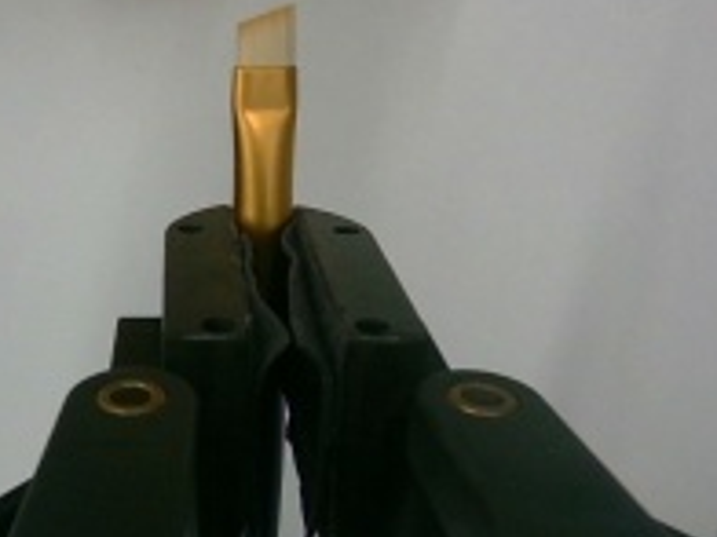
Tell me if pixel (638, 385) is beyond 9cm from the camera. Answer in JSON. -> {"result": true}
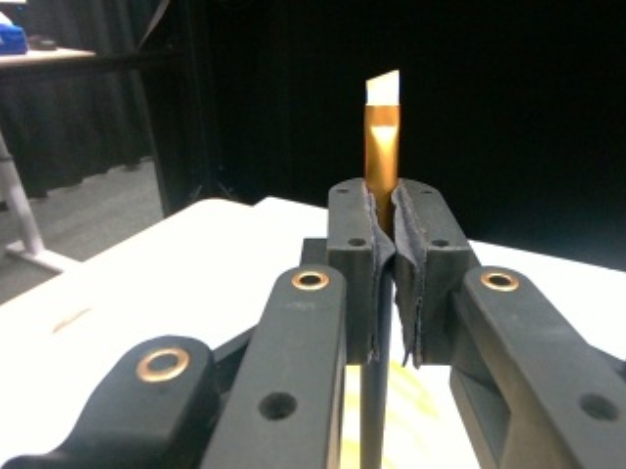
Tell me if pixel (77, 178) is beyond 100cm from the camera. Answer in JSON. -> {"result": true}
